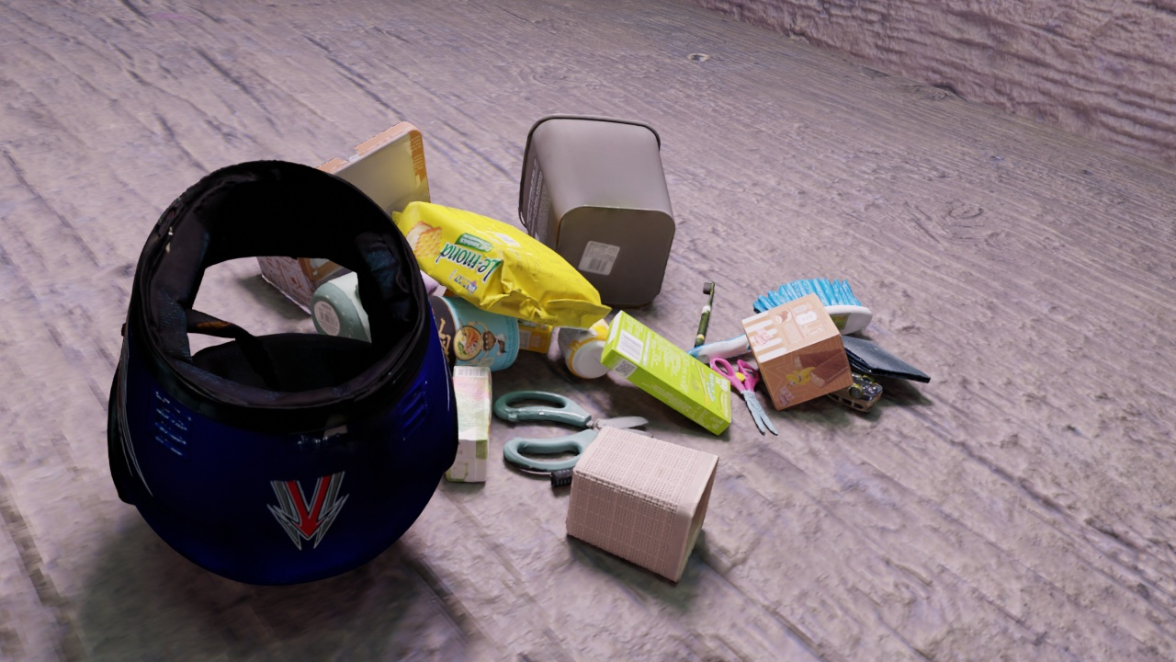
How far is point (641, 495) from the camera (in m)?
0.70
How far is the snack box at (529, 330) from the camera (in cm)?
102.7
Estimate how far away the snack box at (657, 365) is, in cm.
93.0
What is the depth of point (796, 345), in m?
0.95
